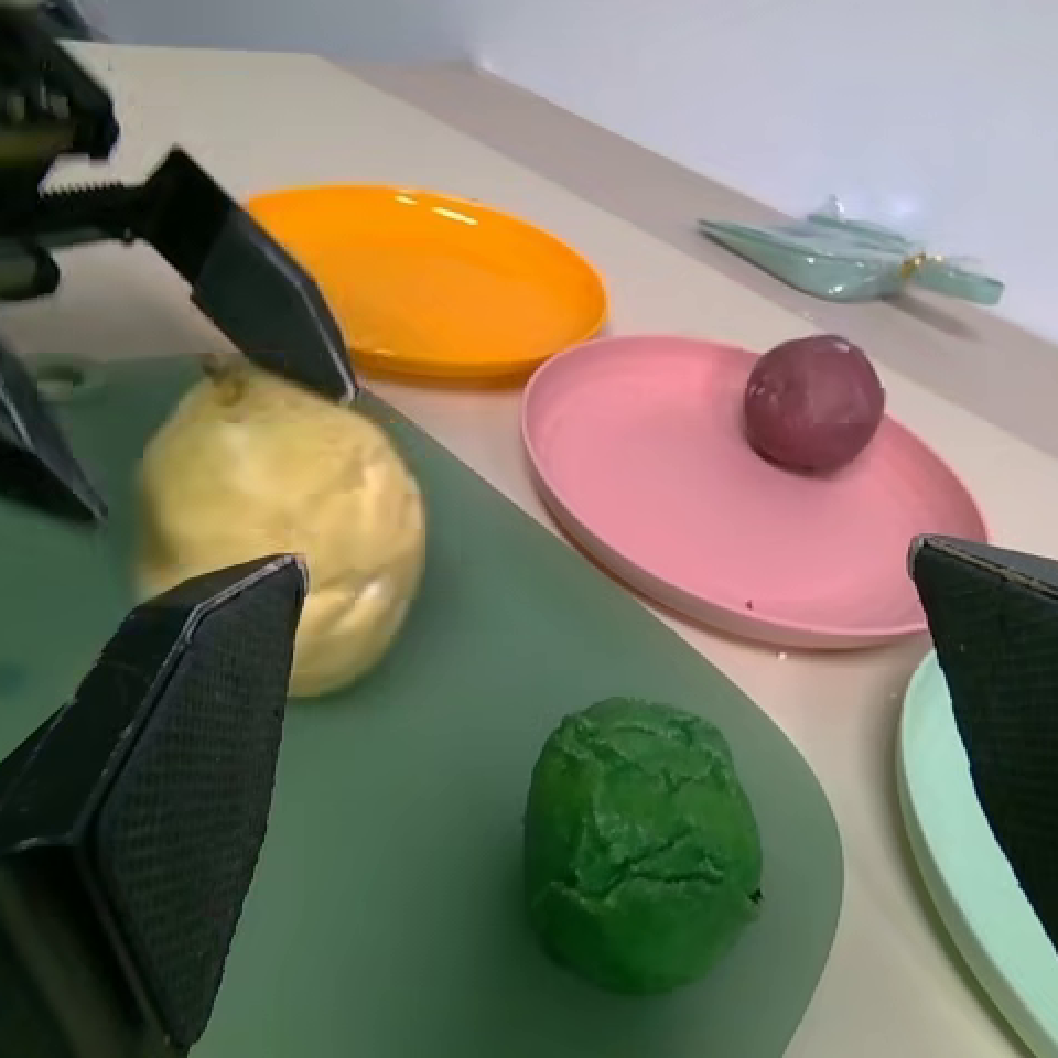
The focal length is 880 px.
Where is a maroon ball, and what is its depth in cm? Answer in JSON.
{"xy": [812, 402], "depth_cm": 36.7}
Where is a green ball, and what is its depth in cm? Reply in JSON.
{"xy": [642, 825], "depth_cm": 17.1}
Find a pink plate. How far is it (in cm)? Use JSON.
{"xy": [715, 552], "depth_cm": 32.9}
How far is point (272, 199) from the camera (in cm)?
45.7
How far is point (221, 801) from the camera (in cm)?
7.5
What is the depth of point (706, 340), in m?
0.424
